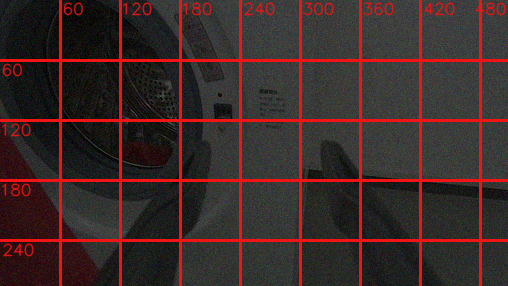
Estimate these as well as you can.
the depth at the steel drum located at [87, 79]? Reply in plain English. From where the picture was taken, the steel drum located at [87, 79] is about 25.1 inches away.
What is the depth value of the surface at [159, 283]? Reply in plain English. In camera coordinates, the surface at [159, 283] has a depth of 2.6 inches.
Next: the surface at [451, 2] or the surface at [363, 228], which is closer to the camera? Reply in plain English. The surface at [451, 2] and the surface at [363, 228] differ in depth, and the closer of them is the surface at [363, 228].
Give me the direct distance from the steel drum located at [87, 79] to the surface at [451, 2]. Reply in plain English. distance from the steel drum located at [87, 79] to the surface at [451, 2] is roughly 36.1 inches
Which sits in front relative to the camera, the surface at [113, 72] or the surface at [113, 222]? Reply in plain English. The surface at [113, 72] and the surface at [113, 222] differ in depth, and the closer of them is the surface at [113, 222].
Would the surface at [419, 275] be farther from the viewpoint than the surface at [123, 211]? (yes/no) No
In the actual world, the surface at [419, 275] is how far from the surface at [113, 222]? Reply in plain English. Taking depth into account, the surface at [419, 275] and the surface at [113, 222] are 21.5 inches apart.
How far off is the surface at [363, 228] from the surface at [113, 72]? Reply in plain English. The surface at [113, 72] and the surface at [363, 228] are 31.1 inches apart.
